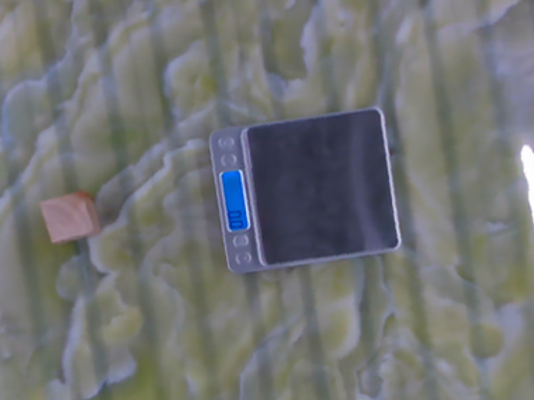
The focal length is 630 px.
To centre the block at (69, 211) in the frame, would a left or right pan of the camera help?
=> left
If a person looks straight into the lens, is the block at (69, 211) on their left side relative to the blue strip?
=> no
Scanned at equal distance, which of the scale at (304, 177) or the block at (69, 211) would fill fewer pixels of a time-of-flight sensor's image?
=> the block
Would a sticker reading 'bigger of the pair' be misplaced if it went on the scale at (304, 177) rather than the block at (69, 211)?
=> no
